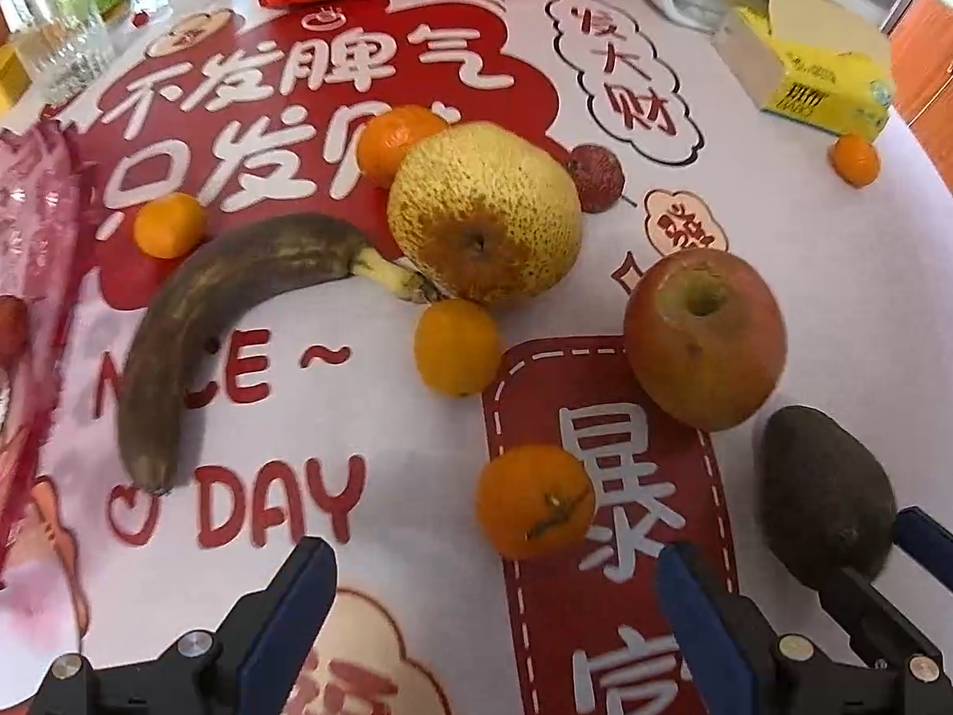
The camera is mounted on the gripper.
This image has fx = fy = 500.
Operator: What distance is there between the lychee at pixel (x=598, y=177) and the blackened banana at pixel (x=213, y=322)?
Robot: Straight line: 0.177 m.
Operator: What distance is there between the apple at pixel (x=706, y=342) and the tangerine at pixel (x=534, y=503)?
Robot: Straight line: 0.078 m.
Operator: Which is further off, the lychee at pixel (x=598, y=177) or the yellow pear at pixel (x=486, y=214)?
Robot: The lychee is further away.
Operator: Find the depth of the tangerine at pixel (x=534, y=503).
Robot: The camera is 0.149 m from the tangerine at pixel (x=534, y=503).
